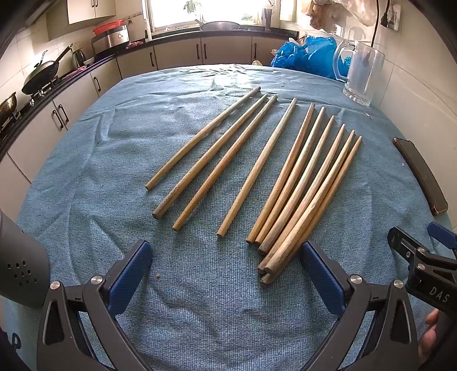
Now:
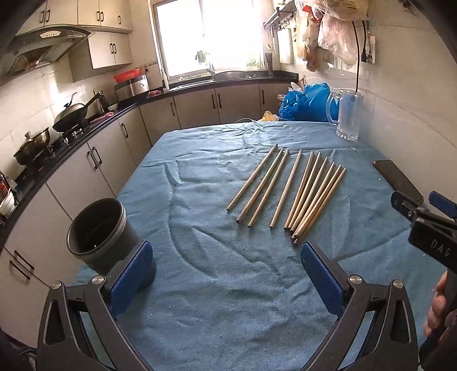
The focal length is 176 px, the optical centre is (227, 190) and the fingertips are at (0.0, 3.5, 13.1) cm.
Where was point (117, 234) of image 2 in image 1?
out of view
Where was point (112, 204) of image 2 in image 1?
out of view
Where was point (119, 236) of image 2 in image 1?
out of view
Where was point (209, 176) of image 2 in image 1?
[144, 127]
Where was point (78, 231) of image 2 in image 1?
out of view
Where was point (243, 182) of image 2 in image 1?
[191, 136]
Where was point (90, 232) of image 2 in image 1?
out of view
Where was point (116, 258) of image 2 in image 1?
out of view
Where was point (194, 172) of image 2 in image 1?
[128, 123]
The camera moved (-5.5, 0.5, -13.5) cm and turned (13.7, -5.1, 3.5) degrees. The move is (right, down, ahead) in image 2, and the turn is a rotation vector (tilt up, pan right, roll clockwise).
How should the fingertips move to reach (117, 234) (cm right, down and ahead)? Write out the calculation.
Match in image 1: out of view, so can't triangulate
Depth ≈ 13.7 cm
Right of the camera ≈ -10.2 cm
Down from the camera ≈ 4.0 cm
Offset = (right, down, depth) - fingertips = (-10.2, 4.0, 13.7) - (0.0, 3.5, 13.1) = (-10.2, 0.5, 0.6) cm
Is that point where the fingertips would close? no
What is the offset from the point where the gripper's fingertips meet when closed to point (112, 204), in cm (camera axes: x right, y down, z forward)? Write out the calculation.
Match in image 1: out of view, so can't triangulate
Depth ≈ 16.8 cm
Right of the camera ≈ -13.0 cm
Down from the camera ≈ 1.6 cm
Offset = (right, down, depth) - fingertips = (-13.0, 1.6, 16.8) - (0.0, 3.5, 13.1) = (-13.0, -1.9, 3.7) cm
Is that point where the fingertips would close? no
